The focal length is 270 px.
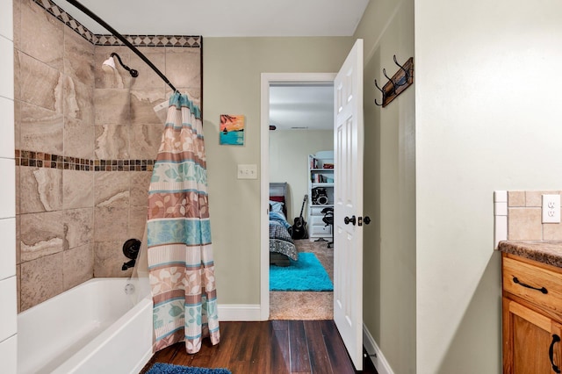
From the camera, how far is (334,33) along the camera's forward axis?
2395 millimetres

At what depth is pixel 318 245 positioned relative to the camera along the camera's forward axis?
5.59 metres

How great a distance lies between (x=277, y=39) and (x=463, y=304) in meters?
2.38

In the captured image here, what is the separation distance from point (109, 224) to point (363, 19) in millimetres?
2733

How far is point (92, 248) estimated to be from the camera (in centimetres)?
239

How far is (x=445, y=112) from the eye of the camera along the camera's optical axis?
1263mm

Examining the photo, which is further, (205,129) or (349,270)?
(205,129)

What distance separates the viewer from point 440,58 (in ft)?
4.14

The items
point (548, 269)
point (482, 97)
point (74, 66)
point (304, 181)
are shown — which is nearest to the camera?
point (548, 269)

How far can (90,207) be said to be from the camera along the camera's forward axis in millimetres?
2354

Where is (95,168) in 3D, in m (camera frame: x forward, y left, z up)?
(2.40, 1.65, 0.17)

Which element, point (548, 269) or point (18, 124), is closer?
point (548, 269)

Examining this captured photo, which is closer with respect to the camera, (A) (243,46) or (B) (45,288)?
(B) (45,288)

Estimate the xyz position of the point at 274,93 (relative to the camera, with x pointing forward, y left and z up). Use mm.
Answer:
(4055, 99, 1400)

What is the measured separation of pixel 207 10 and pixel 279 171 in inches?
183

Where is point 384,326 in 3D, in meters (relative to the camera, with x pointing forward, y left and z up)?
(1.68, -0.64, -0.86)

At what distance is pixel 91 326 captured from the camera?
6.69ft

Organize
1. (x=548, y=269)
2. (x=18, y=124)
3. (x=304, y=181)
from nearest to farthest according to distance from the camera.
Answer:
(x=548, y=269)
(x=18, y=124)
(x=304, y=181)

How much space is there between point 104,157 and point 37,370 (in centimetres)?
158

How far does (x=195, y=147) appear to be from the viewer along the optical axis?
204cm

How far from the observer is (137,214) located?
2.44 m

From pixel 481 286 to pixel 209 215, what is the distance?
1867 millimetres

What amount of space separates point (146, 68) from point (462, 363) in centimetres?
301
